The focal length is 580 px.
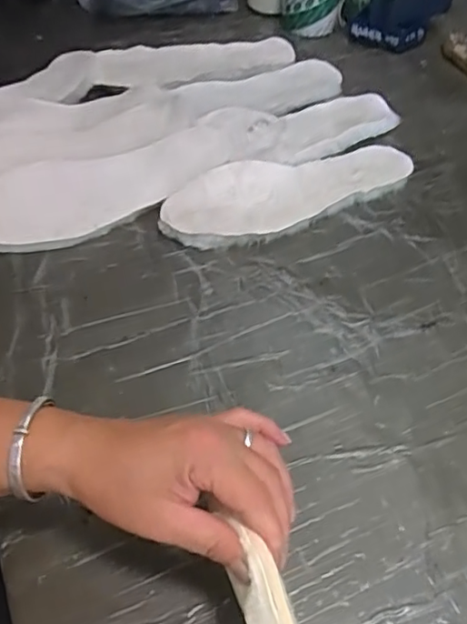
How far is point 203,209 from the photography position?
0.58m

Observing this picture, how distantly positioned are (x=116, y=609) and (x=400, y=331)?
0.32 m

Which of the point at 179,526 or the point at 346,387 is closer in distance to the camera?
the point at 179,526

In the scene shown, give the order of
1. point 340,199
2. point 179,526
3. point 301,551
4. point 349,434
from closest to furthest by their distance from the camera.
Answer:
point 179,526 → point 301,551 → point 349,434 → point 340,199

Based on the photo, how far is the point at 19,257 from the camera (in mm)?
556

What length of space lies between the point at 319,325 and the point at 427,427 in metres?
0.13

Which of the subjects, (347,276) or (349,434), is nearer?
(349,434)

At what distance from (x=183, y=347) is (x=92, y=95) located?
389mm

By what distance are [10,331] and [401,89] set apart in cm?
56.6

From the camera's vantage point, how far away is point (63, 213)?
0.57 metres

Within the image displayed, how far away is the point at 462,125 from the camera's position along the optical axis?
712mm

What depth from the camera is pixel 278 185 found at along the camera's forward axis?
1.980ft

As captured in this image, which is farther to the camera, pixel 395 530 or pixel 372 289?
pixel 372 289

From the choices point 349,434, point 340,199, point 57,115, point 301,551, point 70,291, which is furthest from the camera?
point 57,115

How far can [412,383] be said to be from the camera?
0.47m

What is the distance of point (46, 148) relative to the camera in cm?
60.8

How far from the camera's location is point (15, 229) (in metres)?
0.56

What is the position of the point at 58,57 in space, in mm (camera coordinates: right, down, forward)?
(-210, -304, 728)

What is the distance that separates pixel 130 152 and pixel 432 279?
330 mm

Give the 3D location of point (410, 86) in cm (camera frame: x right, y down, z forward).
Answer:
(22.9, -29.0, 76.6)

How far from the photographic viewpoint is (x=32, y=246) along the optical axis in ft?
1.84

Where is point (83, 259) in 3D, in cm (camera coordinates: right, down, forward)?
(-14.2, -4.9, 55.9)

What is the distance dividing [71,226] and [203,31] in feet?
1.47
